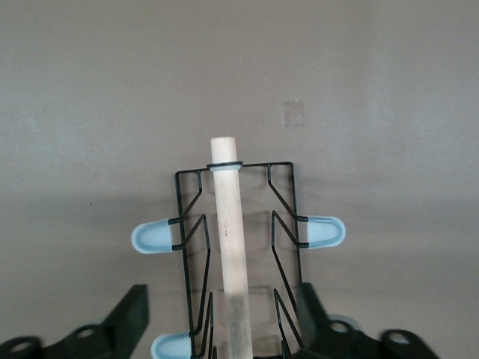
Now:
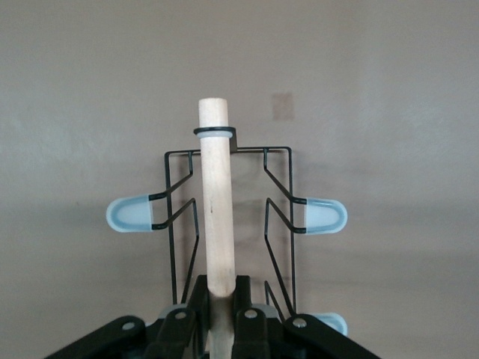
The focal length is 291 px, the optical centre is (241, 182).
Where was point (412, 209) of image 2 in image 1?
[417, 217]
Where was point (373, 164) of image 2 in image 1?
[381, 171]
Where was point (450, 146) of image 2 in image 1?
[457, 155]
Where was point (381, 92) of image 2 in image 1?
[390, 101]
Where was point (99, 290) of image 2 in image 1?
[111, 289]
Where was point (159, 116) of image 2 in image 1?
[172, 120]
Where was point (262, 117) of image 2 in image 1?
[273, 123]
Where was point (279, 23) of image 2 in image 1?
[292, 31]
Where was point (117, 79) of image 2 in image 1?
[132, 83]
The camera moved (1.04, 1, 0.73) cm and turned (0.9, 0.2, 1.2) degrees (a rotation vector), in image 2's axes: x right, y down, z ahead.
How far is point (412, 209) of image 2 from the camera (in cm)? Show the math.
In image 1: (417, 217)
Lens distortion: small
Corrected for the turn = (417, 217) rotated by (-0.9, -0.2, -1.2) degrees = (417, 218)
Disparity in y = 218 − 209 = 9 px, too small to triangulate
Depth by eye ≈ 31.8 cm
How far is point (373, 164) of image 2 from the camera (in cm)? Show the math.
In image 1: (381, 171)
Lens distortion: small
Corrected for the turn = (381, 171) rotated by (-0.9, -0.2, -1.2) degrees = (379, 173)
Disparity in y = 173 − 164 = 9 px, too small to triangulate
Depth by eye ≈ 31.7 cm
